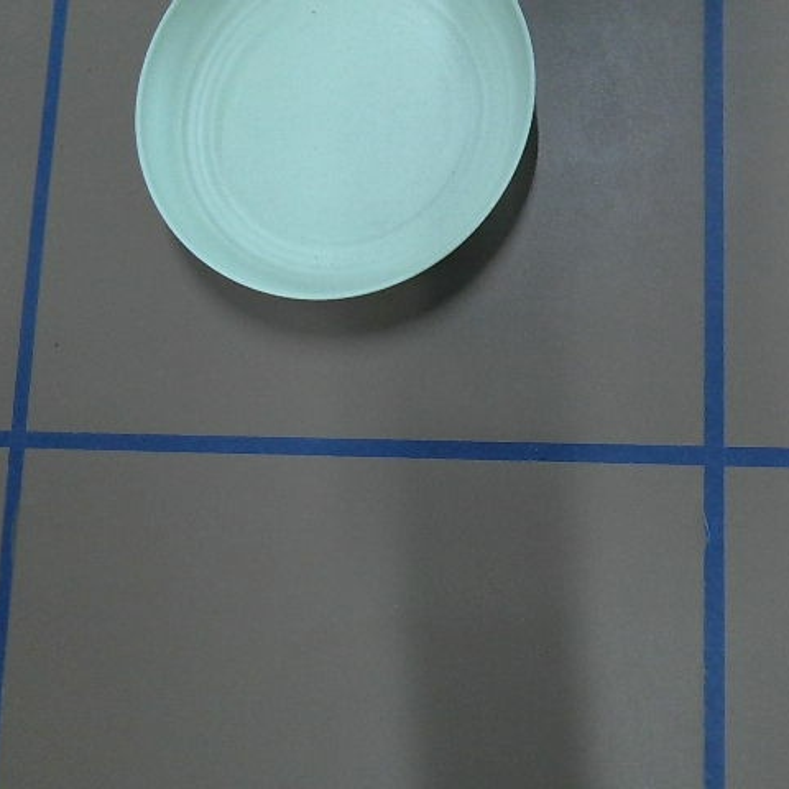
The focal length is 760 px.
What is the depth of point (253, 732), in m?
0.422
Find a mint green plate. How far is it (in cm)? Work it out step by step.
Location: (329, 143)
Opposite edges: (138, 149), (523, 149)
Span in the image = 523 - 138 = 385 px
Real span ≈ 22.1 cm
Depth = focal length · real span / span in the image = 760 · 22.1 / 385 = 43.6 cm
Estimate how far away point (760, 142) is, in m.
0.410
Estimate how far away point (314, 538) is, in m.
0.427
